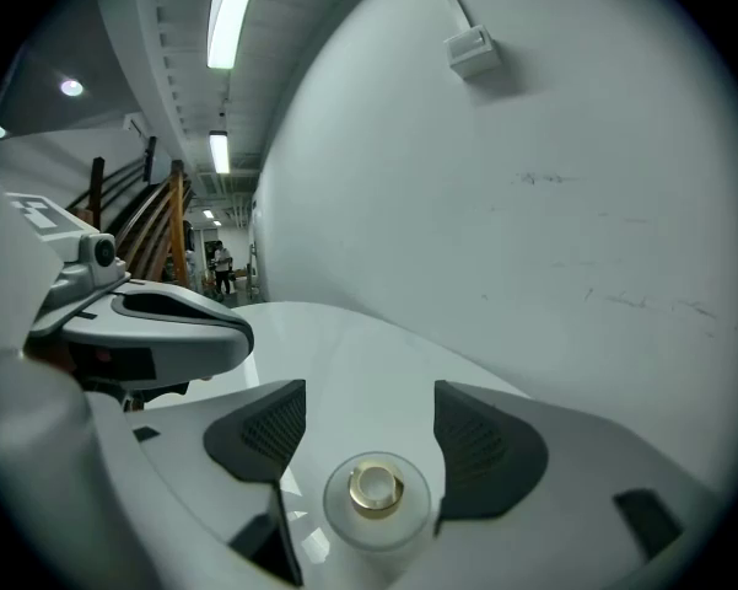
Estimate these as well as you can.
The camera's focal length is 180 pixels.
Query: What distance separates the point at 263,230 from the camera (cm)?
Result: Looks like 238.5 centimetres.
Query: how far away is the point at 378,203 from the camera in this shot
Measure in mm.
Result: I'd estimate 467 millimetres.
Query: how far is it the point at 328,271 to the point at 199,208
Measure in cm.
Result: Around 518.0 centimetres, point to point.
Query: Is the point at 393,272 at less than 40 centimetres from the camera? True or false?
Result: false
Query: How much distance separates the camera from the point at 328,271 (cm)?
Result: Its depth is about 80.5 centimetres.
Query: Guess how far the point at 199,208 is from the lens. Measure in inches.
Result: It's 132.9 inches away.
